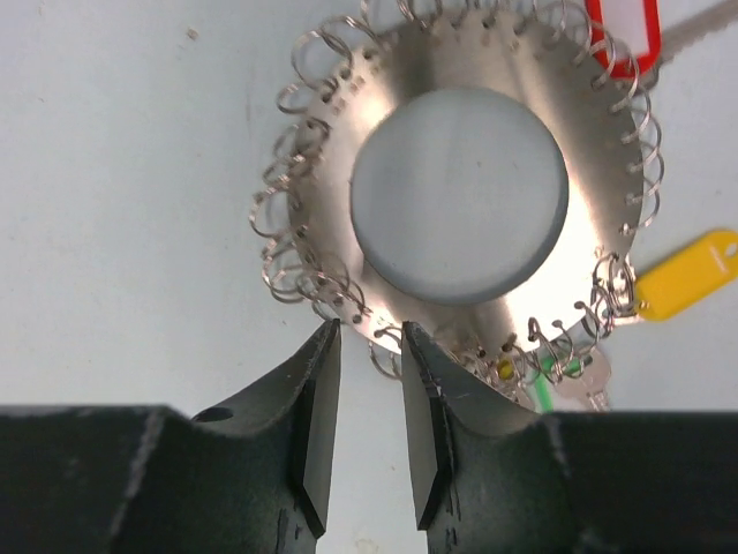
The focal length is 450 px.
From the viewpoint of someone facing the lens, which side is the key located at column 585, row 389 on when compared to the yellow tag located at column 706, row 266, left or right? right
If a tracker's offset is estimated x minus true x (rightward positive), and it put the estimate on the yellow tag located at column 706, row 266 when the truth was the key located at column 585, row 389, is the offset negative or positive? positive
